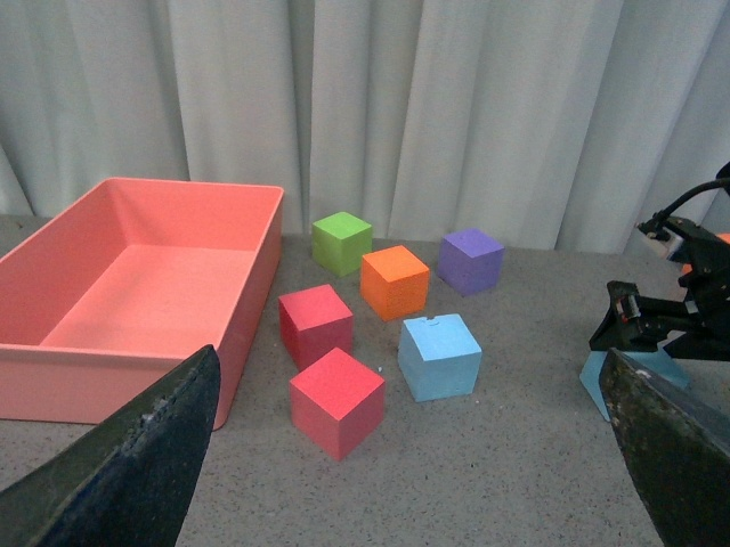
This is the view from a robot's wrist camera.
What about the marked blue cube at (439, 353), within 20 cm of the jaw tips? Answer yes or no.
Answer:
no
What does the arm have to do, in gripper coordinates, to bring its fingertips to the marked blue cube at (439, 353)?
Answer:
right: 6.0 cm, down: 20.3 cm and forward: 25.2 cm
